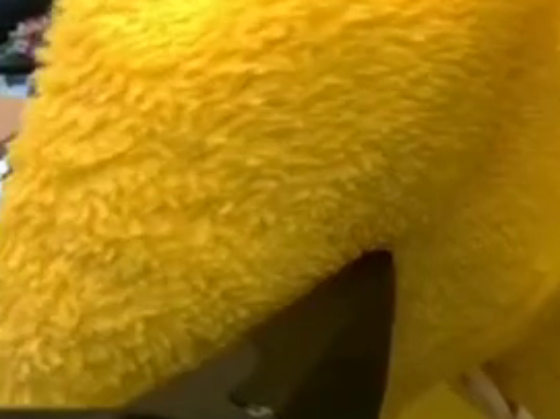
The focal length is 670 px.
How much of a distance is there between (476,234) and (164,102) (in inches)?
1.78

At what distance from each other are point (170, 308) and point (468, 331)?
0.142ft

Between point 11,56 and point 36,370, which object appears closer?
point 36,370

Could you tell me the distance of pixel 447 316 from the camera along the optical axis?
9.9 cm

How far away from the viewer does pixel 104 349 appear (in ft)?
0.312

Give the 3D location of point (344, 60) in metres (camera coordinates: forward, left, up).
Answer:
(0.084, -0.008, 0.019)

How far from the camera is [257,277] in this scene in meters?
0.089

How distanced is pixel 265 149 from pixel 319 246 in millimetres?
15

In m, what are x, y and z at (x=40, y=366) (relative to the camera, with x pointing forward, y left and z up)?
(0.098, 0.030, -0.020)

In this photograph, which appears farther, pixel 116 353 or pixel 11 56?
pixel 11 56

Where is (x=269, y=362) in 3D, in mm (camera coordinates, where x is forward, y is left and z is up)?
(72, 1, -16)

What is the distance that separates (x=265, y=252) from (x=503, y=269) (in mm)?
34

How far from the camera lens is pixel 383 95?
84mm

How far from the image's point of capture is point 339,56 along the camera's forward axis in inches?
3.31

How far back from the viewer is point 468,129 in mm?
85

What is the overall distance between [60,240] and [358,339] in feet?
0.137

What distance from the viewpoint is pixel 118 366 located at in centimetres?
9.5

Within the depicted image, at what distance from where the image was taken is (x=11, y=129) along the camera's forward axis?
1041mm

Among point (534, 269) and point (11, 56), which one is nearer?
point (534, 269)

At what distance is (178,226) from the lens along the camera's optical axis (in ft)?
0.294
